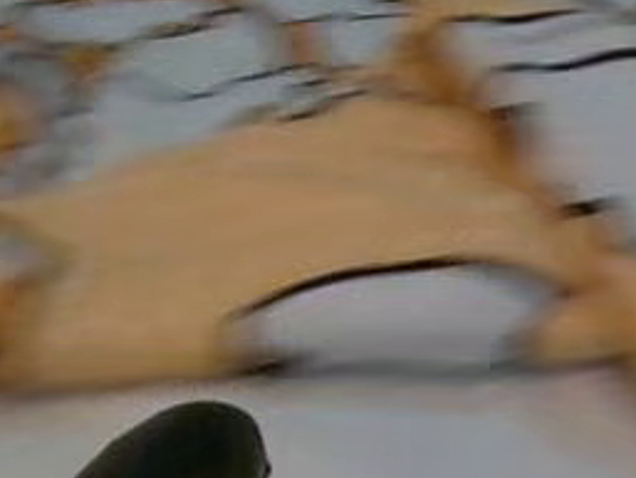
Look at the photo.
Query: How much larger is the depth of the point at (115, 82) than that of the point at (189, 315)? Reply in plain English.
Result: Depth difference is 20.9 cm.
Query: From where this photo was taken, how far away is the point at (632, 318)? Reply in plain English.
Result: Depth: 32.0 cm.
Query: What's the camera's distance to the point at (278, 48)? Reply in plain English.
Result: Roughly 60.7 cm.
